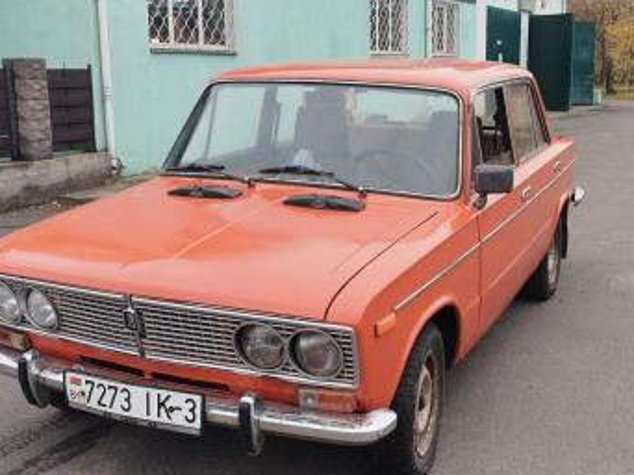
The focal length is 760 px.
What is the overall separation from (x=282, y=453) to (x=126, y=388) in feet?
2.69

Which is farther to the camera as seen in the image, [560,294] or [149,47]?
[149,47]

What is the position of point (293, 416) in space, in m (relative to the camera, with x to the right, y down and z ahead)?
(-0.08, 0.61, 2.62)

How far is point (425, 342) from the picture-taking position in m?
2.94

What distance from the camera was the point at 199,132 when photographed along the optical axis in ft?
13.5

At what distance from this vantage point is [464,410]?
3.75 metres

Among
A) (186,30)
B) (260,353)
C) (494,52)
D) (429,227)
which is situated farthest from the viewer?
(494,52)

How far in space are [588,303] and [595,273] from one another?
82 cm

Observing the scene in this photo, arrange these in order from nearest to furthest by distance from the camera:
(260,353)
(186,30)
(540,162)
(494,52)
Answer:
(260,353) → (540,162) → (186,30) → (494,52)

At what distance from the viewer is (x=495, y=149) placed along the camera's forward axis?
4055 millimetres

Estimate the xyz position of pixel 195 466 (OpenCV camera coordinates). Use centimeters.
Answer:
(-51, 96, 324)

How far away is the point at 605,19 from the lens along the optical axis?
33.4 meters

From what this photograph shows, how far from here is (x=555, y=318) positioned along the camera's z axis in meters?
5.07

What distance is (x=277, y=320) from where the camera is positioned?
2505 mm

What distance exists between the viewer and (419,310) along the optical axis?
285 centimetres

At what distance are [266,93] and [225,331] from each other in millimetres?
1749

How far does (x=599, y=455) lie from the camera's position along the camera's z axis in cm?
328

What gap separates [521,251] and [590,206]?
198 inches

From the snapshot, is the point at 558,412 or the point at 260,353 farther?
the point at 558,412

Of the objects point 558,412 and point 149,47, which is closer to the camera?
point 558,412

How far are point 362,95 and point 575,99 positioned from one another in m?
23.3

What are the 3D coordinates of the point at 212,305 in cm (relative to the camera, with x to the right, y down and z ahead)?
(-35, 23, 260)

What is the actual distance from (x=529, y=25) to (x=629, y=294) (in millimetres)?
19155
